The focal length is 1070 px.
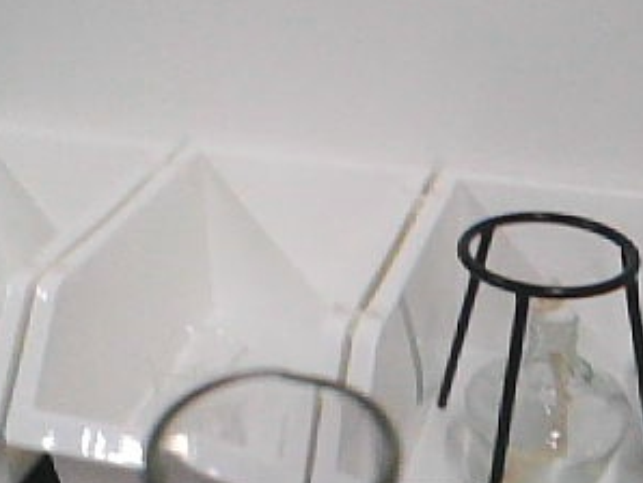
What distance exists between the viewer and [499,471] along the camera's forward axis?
0.482m

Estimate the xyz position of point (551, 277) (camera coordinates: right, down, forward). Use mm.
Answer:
(113, 18, 531)

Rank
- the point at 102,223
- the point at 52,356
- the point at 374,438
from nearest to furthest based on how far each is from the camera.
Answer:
1. the point at 374,438
2. the point at 52,356
3. the point at 102,223

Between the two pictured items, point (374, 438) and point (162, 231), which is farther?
point (162, 231)

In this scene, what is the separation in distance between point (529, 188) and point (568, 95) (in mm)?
55

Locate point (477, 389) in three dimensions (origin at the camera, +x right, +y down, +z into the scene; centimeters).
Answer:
(7.7, 7.4, 53.1)

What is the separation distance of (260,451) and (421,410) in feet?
1.548

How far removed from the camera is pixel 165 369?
61.8 centimetres

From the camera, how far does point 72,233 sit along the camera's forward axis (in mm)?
557

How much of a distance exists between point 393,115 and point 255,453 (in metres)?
0.520

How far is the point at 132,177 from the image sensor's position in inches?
24.76

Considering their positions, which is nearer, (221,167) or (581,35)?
(581,35)

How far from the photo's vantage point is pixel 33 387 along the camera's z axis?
493 millimetres

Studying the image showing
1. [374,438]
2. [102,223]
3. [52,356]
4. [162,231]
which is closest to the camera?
[374,438]

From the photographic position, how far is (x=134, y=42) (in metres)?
0.648

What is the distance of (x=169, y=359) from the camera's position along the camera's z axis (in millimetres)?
623

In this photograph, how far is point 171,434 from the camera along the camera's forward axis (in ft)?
0.354

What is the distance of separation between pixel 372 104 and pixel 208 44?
104mm

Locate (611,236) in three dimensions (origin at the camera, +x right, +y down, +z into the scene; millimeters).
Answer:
(136, -2, 511)

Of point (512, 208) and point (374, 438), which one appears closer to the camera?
point (374, 438)

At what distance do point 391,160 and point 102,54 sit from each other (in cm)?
19.0

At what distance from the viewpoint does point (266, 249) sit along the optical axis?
2.183 ft
